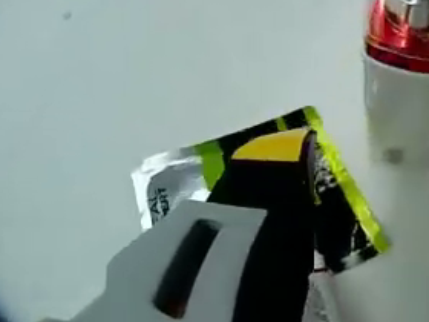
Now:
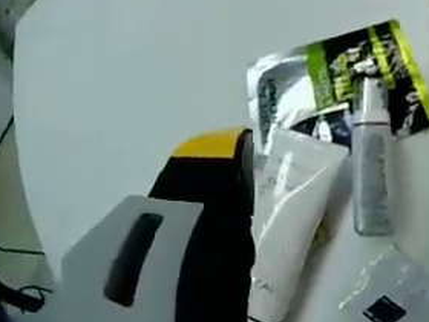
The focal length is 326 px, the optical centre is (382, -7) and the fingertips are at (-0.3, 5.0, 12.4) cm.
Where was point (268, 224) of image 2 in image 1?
out of view
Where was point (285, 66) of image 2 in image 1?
[176, 171]
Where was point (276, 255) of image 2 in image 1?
out of view
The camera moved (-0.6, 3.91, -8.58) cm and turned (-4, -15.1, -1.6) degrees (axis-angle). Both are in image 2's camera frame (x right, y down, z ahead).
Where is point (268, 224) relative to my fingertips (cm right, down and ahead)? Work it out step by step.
In image 1: out of view, so can't triangulate
Depth by eye ≈ 17.1 cm
Right of the camera ≈ -7.7 cm
Down from the camera ≈ 15.8 cm
From the fingertips = (right, down, depth) - fingertips = (-7.7, 15.8, 17.1) - (-0.3, 5.0, 12.4) = (-7.4, 10.8, 4.7) cm
Between the fingers? no
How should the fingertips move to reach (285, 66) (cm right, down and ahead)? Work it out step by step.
In image 1: (176, 171)
Lens distortion: too large to triangulate
Depth by eye ≈ 30.0 cm
Right of the camera ≈ -9.3 cm
Down from the camera ≈ 7.1 cm
From the fingertips = (right, down, depth) - fingertips = (-9.3, 7.1, 30.0) - (-0.3, 5.0, 12.4) = (-9.0, 2.1, 17.6) cm
Between the fingers? no
